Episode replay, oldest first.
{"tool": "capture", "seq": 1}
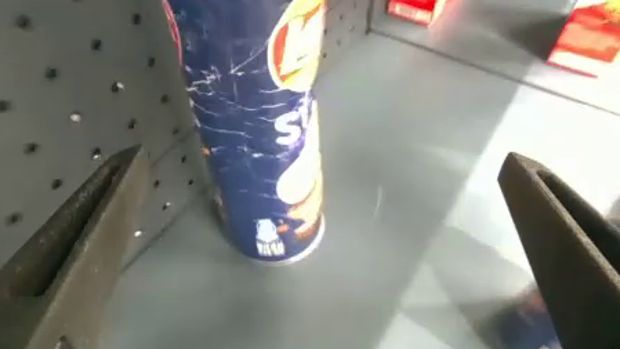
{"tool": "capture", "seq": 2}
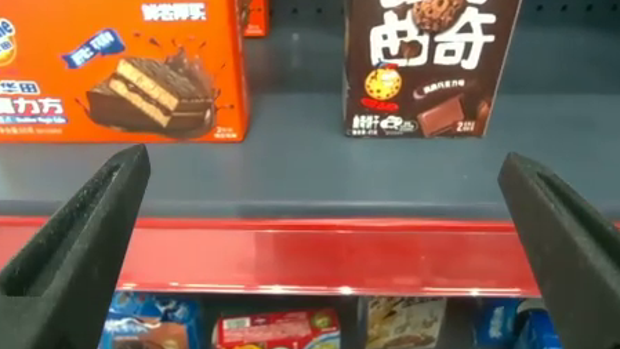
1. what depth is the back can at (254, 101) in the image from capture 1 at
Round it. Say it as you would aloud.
seven inches
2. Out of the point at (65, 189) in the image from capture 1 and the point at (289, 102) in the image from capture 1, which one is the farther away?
the point at (65, 189) in the image from capture 1
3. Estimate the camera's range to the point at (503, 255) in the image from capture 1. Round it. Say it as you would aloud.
twelve inches
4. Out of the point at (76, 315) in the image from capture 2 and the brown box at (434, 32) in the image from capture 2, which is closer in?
the point at (76, 315) in the image from capture 2
